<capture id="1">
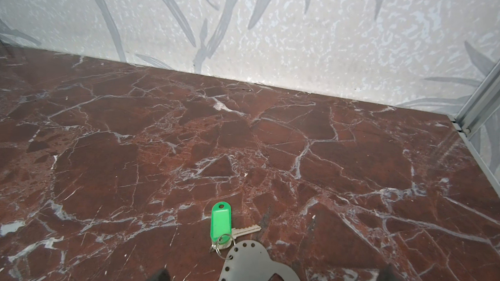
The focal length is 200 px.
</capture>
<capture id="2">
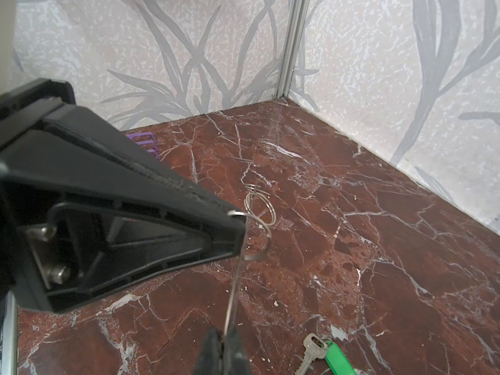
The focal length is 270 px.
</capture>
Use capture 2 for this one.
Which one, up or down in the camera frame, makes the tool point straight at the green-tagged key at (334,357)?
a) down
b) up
a) down

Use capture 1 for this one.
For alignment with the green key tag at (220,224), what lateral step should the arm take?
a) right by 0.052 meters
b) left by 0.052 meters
b) left by 0.052 meters

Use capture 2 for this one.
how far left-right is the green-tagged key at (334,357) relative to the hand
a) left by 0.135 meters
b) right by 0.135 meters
b) right by 0.135 meters

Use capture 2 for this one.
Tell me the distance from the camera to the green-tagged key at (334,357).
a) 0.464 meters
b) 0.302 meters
b) 0.302 meters

